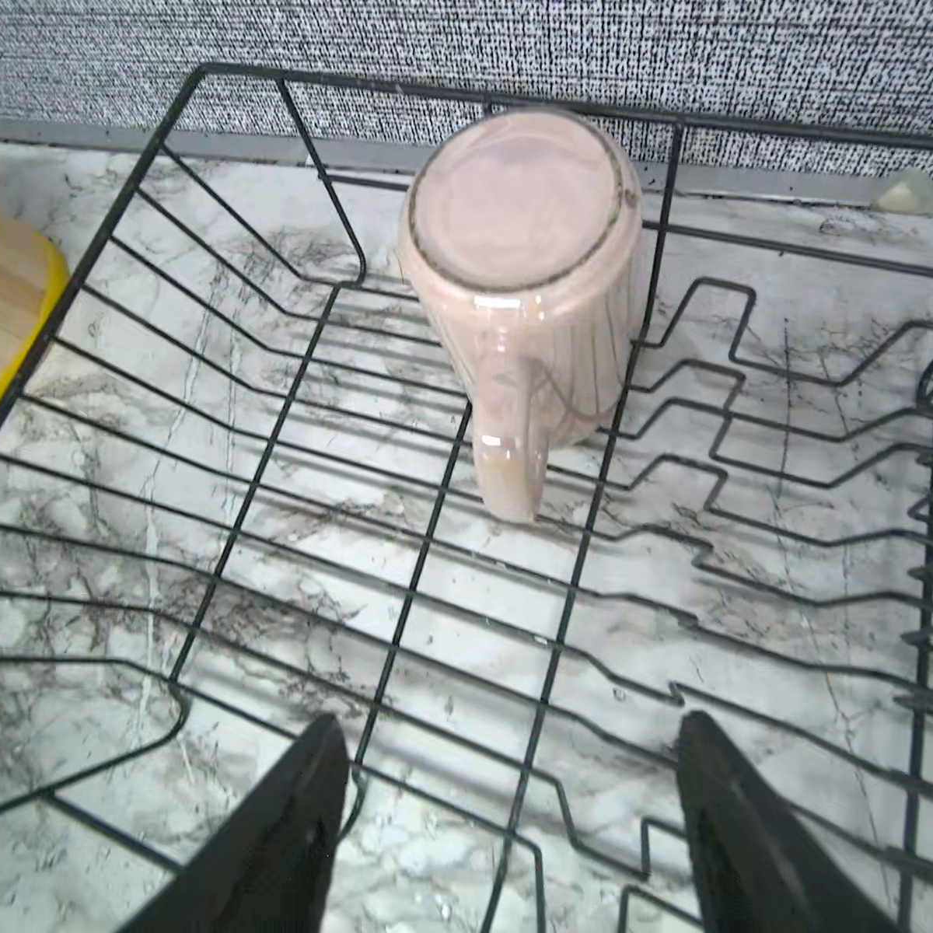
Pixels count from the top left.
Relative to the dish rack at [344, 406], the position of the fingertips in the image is lower.
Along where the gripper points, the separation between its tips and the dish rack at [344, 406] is 24 centimeters.
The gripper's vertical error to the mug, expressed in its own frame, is 8 centimeters up.
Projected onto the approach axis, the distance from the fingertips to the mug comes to 12 centimeters.
